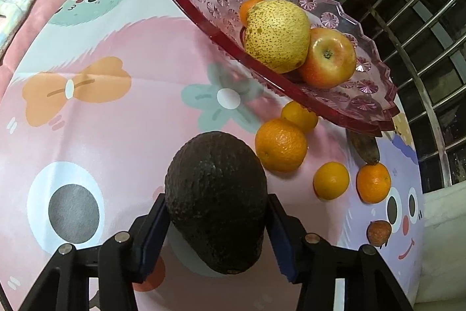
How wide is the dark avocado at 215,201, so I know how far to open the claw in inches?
about 2.0 inches
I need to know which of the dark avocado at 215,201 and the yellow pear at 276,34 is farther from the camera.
the yellow pear
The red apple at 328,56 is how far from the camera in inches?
about 6.3 inches
